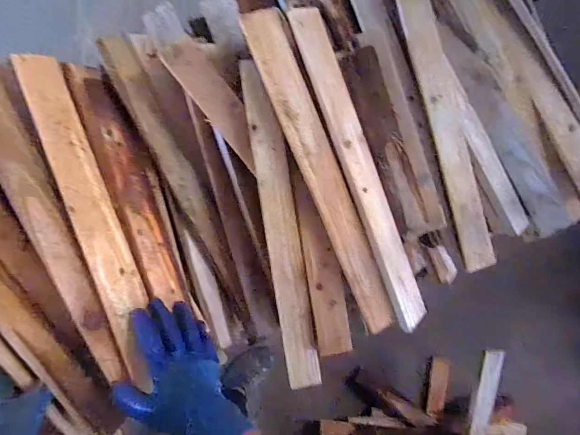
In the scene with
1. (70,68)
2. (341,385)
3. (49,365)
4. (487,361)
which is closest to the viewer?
(49,365)

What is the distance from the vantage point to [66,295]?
43.4cm

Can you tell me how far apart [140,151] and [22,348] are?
30.6 centimetres

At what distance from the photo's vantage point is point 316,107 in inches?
18.16

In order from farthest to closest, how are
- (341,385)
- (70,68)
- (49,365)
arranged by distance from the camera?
(341,385), (70,68), (49,365)

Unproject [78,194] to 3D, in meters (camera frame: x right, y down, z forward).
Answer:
(-0.283, -0.031, 0.455)

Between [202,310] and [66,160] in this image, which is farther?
[202,310]

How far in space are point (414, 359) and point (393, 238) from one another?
26.12 inches

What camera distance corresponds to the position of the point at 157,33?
1.785ft

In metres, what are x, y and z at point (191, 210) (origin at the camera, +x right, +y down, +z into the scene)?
(-0.161, -0.011, 0.551)

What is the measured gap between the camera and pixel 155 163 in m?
0.54

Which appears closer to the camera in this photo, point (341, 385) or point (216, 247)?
point (216, 247)

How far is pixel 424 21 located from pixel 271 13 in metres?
0.25

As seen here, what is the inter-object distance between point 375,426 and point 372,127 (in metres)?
0.81

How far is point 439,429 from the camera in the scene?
887mm

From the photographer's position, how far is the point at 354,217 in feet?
1.60

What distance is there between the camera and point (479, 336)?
1.01m

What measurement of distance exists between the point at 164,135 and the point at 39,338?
33.4 cm

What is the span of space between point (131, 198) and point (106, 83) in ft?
0.62

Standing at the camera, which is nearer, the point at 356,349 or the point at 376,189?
the point at 376,189

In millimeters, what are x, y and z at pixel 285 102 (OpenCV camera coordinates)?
(-5, -155, 450)

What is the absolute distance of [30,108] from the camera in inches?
17.86

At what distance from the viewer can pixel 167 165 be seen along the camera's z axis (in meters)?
0.54
